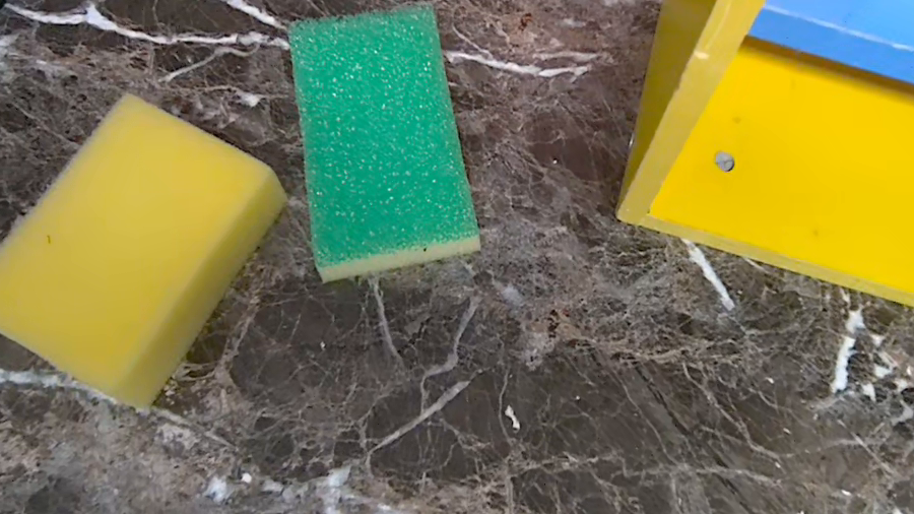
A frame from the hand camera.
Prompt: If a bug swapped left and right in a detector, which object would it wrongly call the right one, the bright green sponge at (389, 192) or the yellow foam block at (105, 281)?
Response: the yellow foam block

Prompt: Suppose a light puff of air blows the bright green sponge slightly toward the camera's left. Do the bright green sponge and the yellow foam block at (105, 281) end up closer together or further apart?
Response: closer together

